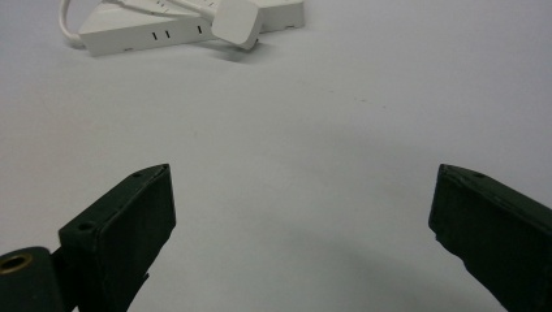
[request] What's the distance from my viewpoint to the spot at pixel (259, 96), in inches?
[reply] about 8.4 inches
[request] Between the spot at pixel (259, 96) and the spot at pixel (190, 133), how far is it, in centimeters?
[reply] about 5.8 centimeters
